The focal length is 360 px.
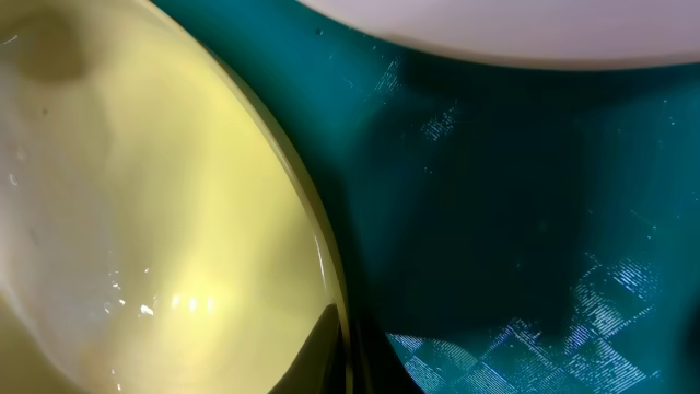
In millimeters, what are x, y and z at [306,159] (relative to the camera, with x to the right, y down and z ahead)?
(-11, -10, 97)

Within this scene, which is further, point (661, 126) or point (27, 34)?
point (27, 34)

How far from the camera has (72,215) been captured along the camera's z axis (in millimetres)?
134

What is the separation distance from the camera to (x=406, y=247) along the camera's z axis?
93 mm

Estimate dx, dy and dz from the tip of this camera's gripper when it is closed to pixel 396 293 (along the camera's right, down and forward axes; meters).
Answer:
(0.014, -0.008, 0.003)

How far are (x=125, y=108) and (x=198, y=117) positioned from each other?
0.030m

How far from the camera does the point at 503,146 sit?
3.13 inches

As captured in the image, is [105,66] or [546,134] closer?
[546,134]

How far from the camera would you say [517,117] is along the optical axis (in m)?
0.077

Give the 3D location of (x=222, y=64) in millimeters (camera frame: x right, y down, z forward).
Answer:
(-35, -37, 99)

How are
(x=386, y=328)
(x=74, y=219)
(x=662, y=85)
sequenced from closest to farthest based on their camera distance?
(x=662, y=85)
(x=386, y=328)
(x=74, y=219)

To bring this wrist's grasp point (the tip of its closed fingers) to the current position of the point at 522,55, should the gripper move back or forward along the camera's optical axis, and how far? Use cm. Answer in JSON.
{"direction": "back", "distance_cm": 2.1}

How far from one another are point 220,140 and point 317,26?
43 millimetres

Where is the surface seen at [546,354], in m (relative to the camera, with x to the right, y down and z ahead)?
(0.050, 0.039, 0.087)

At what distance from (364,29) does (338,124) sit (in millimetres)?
23

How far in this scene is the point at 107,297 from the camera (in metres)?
0.138

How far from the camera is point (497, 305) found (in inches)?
3.50

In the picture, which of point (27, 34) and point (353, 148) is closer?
point (353, 148)

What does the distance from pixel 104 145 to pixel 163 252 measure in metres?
0.042

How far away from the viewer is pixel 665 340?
7.7 centimetres

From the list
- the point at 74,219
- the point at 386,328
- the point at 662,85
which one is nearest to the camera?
the point at 662,85

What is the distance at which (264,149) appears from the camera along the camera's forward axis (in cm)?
9.8

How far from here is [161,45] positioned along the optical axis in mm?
103

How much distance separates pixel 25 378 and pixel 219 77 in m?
0.155

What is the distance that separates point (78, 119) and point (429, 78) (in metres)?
0.119

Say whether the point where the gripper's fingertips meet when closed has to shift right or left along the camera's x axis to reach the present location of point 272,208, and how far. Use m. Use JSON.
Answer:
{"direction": "left", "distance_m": 0.021}

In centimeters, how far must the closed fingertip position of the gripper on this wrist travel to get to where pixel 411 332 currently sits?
1.9
